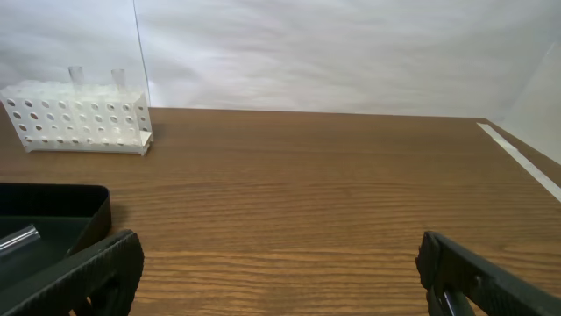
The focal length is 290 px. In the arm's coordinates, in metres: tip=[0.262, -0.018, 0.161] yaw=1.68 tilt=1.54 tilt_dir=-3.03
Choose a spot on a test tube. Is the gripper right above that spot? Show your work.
Test tube: at (24, 236)
Going straight down, the gripper lands: below the image
Gap right in the image ~ -0.257 m
Gap up in the image ~ 0.141 m
Image right, in the arm's axes = (cos(yaw), sin(yaw)) = (cos(1.68), sin(1.68)) = (-0.109, 0.994)
Image up, in the arm's axes = (-sin(yaw), cos(yaw)) = (-0.994, -0.109)
Move = gap right * image right + gap up * image up = -0.257 * (-0.109, 0.994) + 0.141 * (-0.994, -0.109) = (-0.112, -0.271) m
New position = tip + move = (0.262, -0.018) + (-0.112, -0.271) = (0.150, -0.289) m
Distance to move = sqrt((-0.112)**2 + (-0.271)**2) = 0.293 m
Lined up (within 0.02 m)? 0.293 >= 0.02, so no
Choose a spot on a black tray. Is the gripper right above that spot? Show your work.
Black tray: at (67, 209)
Going straight down, the gripper lands: below the image
Gap right in the image ~ -0.236 m
Gap up in the image ~ 0.178 m
Image right, in the arm's axes = (cos(yaw), sin(yaw)) = (cos(1.68), sin(1.68)) = (-0.109, 0.994)
Image up, in the arm's axes = (-sin(yaw), cos(yaw)) = (-0.994, -0.109)
Move = gap right * image right + gap up * image up = -0.236 * (-0.109, 0.994) + 0.178 * (-0.994, -0.109) = (-0.151, -0.254) m
New position = tip + move = (0.262, -0.018) + (-0.151, -0.254) = (0.111, -0.272) m
Distance to move = sqrt((-0.151)**2 + (-0.254)**2) = 0.295 m
Lined up (within 0.02 m)? 0.295 >= 0.02, so no
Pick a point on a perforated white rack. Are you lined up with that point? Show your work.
Perforated white rack: at (94, 119)
Going straight down, the gripper lands: below the image
Gap right in the image ~ -0.275 m
Gap up in the image ~ 0.320 m
Image right, in the arm's axes = (cos(yaw), sin(yaw)) = (cos(1.68), sin(1.68)) = (-0.109, 0.994)
Image up, in the arm's axes = (-sin(yaw), cos(yaw)) = (-0.994, -0.109)
Move = gap right * image right + gap up * image up = -0.275 * (-0.109, 0.994) + 0.320 * (-0.994, -0.109) = (-0.288, -0.308) m
New position = tip + move = (0.262, -0.018) + (-0.288, -0.308) = (-0.026, -0.326) m
Distance to move = sqrt((-0.288)**2 + (-0.308)**2) = 0.422 m
Lined up (within 0.02 m)? 0.422 >= 0.02, so no
